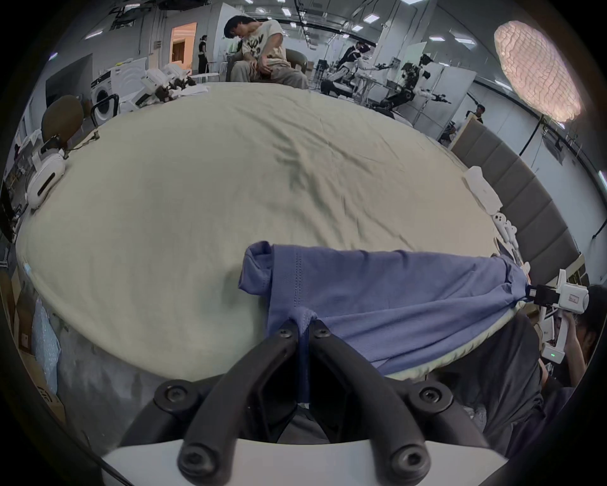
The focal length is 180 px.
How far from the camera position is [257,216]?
7.39 inches

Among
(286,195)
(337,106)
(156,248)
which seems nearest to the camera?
(156,248)

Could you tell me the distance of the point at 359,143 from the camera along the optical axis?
0.380m

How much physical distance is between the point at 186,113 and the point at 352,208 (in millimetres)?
502

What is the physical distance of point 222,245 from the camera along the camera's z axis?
16.1cm

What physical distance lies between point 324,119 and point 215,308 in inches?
20.64

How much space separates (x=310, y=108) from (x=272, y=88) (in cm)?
34.0

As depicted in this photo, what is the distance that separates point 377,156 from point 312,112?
10.38 inches

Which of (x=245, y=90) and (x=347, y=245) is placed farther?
(x=245, y=90)

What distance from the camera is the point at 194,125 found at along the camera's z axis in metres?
0.289

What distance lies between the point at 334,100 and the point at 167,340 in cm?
98.4

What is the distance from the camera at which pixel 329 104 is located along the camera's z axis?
0.583 metres

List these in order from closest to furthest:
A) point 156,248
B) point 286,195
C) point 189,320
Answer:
1. point 189,320
2. point 156,248
3. point 286,195

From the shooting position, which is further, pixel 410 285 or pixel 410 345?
pixel 410 285

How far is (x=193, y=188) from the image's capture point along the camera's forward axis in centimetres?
19.1

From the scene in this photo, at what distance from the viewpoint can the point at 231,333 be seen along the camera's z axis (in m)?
0.122

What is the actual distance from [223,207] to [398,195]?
283mm

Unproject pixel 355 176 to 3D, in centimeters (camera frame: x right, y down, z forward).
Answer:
(8.7, -11.4, 28.1)

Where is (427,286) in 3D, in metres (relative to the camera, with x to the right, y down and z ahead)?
(0.144, 0.050, 0.173)

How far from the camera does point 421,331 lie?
14.2cm

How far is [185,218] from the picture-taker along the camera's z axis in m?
0.166

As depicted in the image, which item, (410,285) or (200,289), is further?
(410,285)

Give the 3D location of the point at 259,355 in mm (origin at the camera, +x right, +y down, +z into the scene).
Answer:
(-19, 49, 67)
